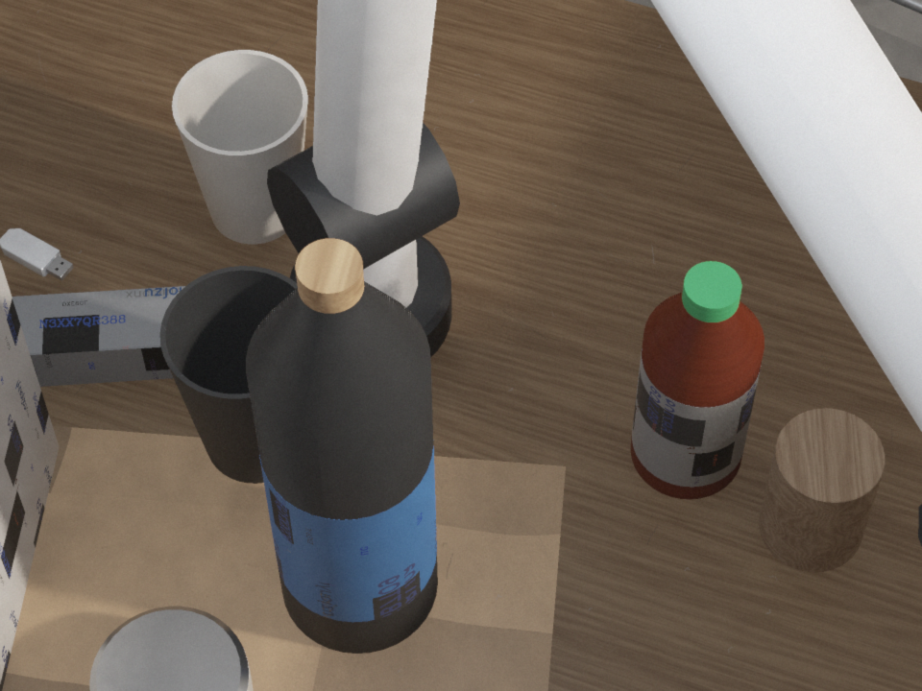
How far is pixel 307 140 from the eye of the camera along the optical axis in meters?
1.412

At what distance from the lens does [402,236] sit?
3.994 feet

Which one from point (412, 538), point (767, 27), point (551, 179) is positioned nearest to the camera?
point (767, 27)

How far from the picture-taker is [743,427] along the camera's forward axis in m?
1.225

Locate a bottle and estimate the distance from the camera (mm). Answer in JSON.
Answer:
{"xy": [347, 454], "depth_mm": 1030}

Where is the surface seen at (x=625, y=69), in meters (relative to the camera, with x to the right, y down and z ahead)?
(0.108, -0.181, 1.442)

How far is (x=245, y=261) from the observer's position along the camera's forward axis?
1360 mm

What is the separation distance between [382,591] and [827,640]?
254 mm

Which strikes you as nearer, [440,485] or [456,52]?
[440,485]

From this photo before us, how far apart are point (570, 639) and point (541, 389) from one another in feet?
0.539

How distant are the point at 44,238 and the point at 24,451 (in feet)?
0.678

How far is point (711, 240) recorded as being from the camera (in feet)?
4.485

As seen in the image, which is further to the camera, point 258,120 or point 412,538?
point 258,120

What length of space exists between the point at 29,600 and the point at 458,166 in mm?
390

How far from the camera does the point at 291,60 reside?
4.750 feet

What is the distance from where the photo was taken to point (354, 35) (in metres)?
1.047

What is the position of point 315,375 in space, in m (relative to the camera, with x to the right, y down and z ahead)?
(-0.066, 0.014, 1.003)

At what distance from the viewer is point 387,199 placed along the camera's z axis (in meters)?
1.188
